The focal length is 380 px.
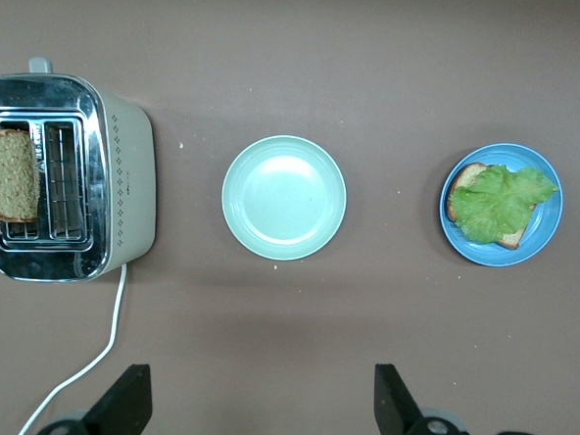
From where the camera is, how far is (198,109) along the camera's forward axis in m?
0.619

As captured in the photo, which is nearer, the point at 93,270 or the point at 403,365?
the point at 93,270

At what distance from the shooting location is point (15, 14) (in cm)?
60.5

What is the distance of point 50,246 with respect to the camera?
0.454 meters

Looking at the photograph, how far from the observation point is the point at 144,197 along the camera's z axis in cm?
56.7

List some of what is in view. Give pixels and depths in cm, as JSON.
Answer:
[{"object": "toaster slice", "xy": [6, 173], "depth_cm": 43.1}, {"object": "lettuce", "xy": [497, 197], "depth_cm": 59.5}]

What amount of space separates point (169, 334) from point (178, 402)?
5.01 inches

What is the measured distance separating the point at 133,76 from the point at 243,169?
0.761ft

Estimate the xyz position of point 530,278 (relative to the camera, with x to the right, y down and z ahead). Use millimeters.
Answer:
(410, 105, 641)

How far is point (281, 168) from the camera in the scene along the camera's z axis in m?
0.619

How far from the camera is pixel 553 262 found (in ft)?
2.095

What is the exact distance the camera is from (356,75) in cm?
61.3

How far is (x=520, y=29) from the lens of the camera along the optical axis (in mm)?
606

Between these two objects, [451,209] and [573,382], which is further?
[573,382]

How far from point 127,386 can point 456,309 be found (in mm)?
629

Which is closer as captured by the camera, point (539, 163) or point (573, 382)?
point (539, 163)

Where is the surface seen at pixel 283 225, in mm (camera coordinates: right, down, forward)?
(-11, 14, 627)

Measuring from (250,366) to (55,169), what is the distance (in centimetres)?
43.5
